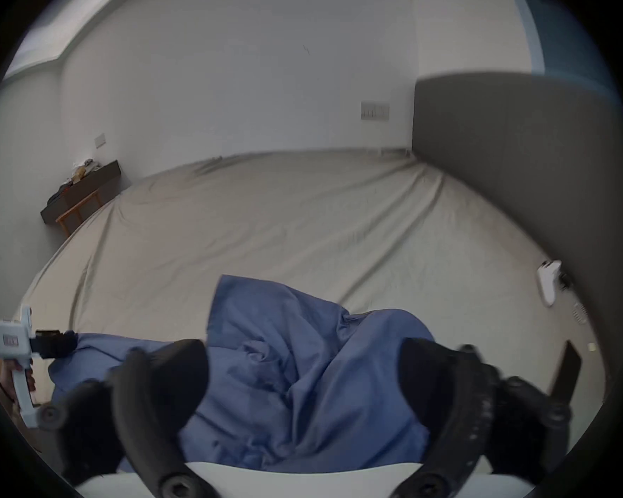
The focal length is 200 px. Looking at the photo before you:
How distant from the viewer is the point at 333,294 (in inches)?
11.08

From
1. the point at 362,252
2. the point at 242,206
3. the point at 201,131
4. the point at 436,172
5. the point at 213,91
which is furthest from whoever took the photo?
the point at 201,131

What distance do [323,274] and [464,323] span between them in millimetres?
229

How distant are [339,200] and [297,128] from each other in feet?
2.694

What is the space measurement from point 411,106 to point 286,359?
1401 mm

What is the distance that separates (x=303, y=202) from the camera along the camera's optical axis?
513mm

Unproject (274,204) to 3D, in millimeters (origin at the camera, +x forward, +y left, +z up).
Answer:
(514, 97, 117)

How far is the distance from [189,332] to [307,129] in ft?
3.900

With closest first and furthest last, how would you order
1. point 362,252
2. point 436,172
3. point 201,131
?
point 362,252
point 436,172
point 201,131

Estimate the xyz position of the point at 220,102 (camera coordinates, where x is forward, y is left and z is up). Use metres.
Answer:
(0.924, 0.550, 0.900)

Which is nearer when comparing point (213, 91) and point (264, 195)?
point (264, 195)

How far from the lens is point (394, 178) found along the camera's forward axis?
644mm

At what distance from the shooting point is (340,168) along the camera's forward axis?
751 mm

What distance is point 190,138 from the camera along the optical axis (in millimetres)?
1043

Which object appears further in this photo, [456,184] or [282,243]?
[456,184]

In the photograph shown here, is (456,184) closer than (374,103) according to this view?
Yes

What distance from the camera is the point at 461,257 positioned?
31.9 cm

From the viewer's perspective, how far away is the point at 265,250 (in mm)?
366

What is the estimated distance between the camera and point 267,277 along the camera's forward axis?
313 mm

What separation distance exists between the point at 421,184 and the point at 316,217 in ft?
1.405

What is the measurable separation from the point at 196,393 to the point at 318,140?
1.275m

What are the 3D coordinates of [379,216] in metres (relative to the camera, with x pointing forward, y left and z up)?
(0.441, -0.158, 0.075)

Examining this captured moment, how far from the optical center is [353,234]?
391mm
